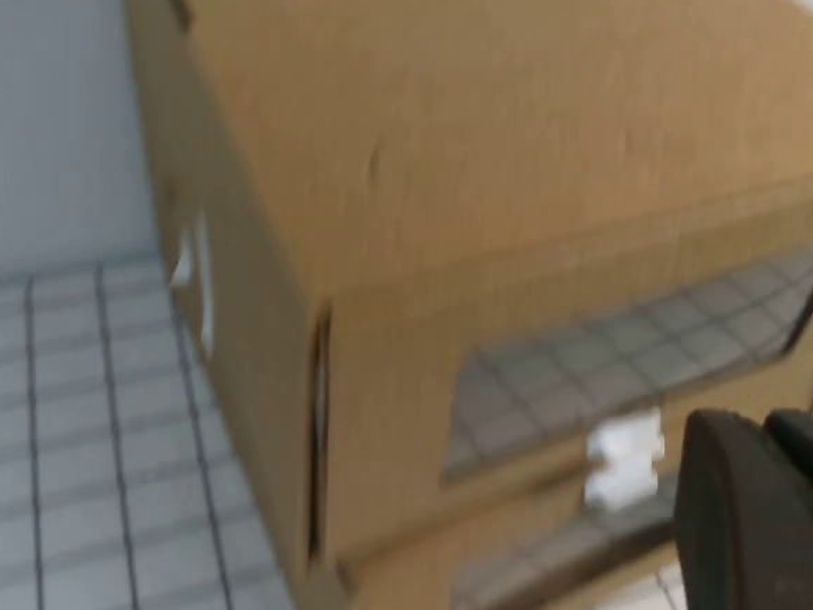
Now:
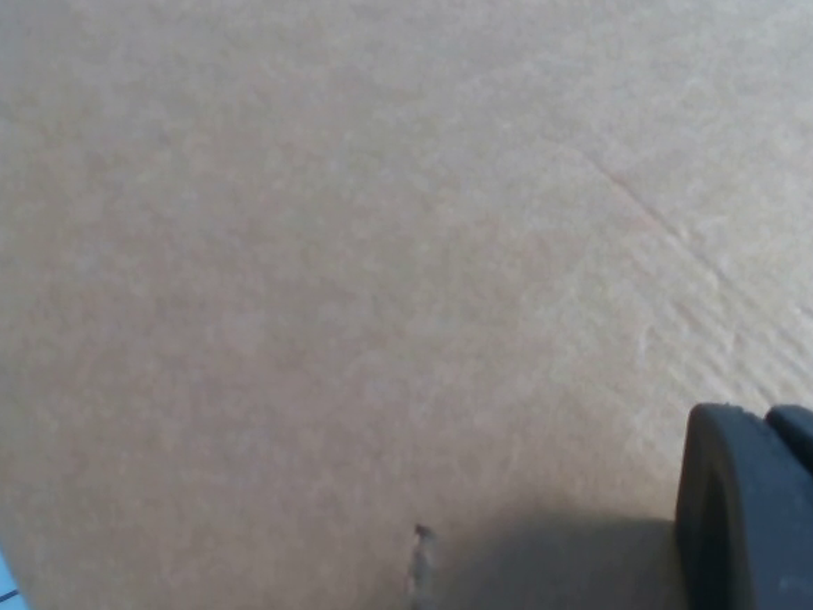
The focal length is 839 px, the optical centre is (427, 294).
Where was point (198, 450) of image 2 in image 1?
[305, 123]
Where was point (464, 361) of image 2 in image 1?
[423, 118]
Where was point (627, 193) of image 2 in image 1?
[525, 79]
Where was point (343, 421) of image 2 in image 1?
[365, 126]
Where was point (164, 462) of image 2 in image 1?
[292, 124]
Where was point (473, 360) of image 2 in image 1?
[427, 118]
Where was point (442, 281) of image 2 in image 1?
[423, 94]
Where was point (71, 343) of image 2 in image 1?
[264, 89]
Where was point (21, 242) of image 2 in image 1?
[251, 59]
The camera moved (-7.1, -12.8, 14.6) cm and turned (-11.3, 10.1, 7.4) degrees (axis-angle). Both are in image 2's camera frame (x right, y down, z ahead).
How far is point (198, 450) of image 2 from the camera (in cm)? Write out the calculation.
Match in image 1: (305, 123)
Lens distortion: small
Corrected for the turn = (305, 123) rotated by (11.3, -10.1, -7.4) degrees = (100, -42)
Shift in y = -42 - 450 = -492 px
Pixels from centre = -42 - 294 = -336 px
Depth = (focal length * move down - pixels from centre * move ahead) / shift = (839 * (-12.8) - (-336) * 14.6) / (-492) = (-10739.2 - (-4905.6)) / (-492) = -5833.6 / (-492) = 11.9 cm
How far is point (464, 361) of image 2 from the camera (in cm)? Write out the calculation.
Match in image 1: (423, 118)
Lens distortion: small
Corrected for the turn = (423, 118) rotated by (11.3, -10.1, -7.4) degrees = (232, -58)
Shift in y = -58 - 361 = -419 px
Pixels from centre = -58 - 294 = -352 px
Depth = (focal length * move down - pixels from centre * move ahead) / shift = (839 * (-12.8) - (-352) * 14.6) / (-419) = (-10739.2 - (-5139.2)) / (-419) = -5600 / (-419) = 13.4 cm
